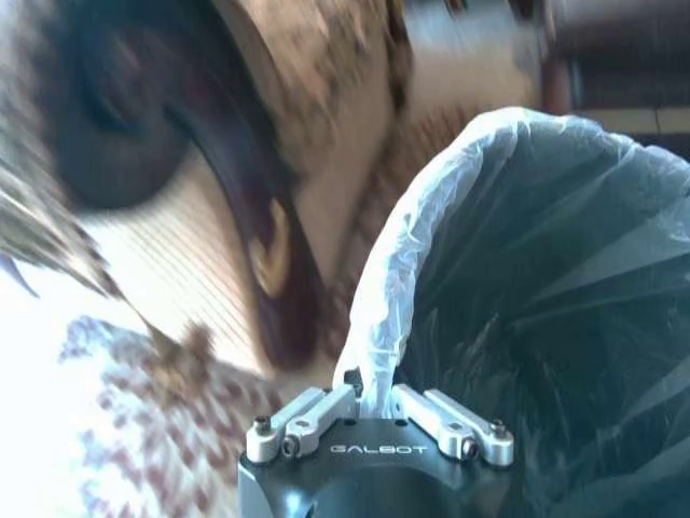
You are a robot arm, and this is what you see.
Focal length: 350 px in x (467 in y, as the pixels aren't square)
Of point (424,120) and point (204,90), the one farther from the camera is point (424,120).
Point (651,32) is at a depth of 31.0 cm.
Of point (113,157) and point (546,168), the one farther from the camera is point (113,157).
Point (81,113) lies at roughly 34.0 cm from the camera.
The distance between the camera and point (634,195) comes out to 21.7 cm.
